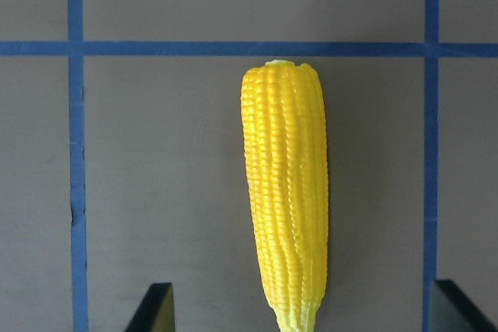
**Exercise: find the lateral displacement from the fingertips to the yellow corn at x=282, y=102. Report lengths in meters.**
Left: 0.003m

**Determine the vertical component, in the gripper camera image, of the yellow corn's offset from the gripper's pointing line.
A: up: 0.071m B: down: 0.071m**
A

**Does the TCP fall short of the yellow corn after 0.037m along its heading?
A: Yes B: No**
A

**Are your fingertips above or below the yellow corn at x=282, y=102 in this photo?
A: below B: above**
A

